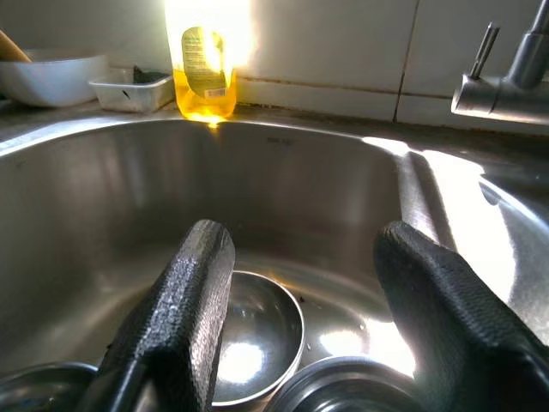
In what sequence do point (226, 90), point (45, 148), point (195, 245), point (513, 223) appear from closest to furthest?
point (195, 245), point (513, 223), point (45, 148), point (226, 90)

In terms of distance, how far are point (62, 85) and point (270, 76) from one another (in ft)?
0.808

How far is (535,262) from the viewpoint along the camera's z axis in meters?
0.219

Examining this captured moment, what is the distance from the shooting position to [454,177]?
0.305 meters

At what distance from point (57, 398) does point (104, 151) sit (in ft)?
0.780

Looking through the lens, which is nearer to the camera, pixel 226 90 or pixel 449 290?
pixel 449 290

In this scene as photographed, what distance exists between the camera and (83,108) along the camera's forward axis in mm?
426

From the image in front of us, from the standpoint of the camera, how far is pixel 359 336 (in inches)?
15.32

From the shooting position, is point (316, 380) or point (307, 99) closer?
point (316, 380)

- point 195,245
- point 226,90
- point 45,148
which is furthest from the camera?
point 226,90

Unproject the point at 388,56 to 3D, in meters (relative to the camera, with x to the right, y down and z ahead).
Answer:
(0.119, -0.155, 0.369)

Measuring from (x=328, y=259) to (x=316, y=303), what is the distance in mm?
54

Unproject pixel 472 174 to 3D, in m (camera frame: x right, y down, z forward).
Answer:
(0.167, -0.023, 0.296)

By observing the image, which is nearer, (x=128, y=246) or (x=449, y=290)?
(x=449, y=290)

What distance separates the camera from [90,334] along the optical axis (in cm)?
37.3

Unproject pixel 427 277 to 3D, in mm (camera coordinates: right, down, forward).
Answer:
(32, 16, 72)

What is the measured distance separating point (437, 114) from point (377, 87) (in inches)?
2.84

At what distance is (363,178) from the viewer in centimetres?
36.5

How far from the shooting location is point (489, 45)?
23.6cm

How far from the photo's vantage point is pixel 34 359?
341 millimetres

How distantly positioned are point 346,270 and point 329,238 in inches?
1.81

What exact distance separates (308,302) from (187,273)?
36.6 cm

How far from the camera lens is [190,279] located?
6.8 cm
